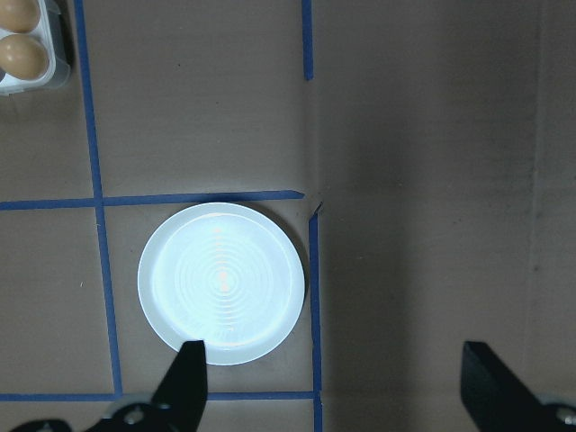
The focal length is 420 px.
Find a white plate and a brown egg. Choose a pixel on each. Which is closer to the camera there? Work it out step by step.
White plate: pixel (220, 274), depth ≈ 46.3 cm
Brown egg: pixel (22, 54), depth ≈ 38.8 cm
Depths: 38.8 < 46.3
Closer to the camera: brown egg
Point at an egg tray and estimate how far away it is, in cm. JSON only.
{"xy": [47, 31], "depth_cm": 41.0}
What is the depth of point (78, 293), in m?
0.480
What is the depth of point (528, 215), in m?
0.441
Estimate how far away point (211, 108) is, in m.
0.441
